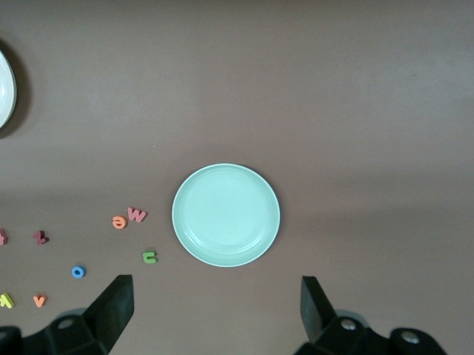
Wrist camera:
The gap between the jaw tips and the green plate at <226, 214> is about 15 inches.
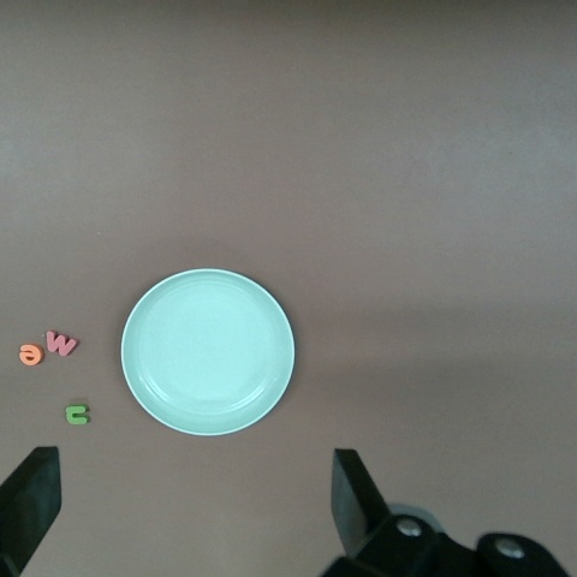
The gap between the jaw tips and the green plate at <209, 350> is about 15 inches.
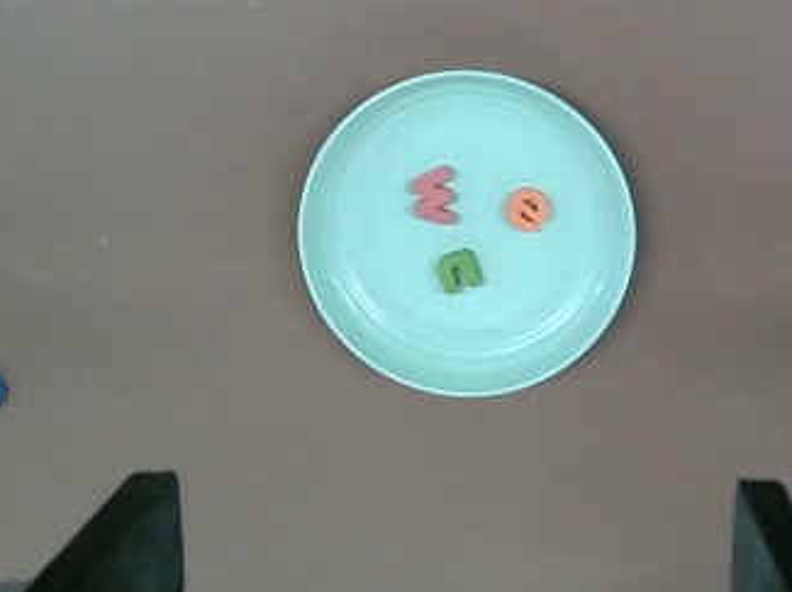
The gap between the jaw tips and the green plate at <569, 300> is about 17 inches.
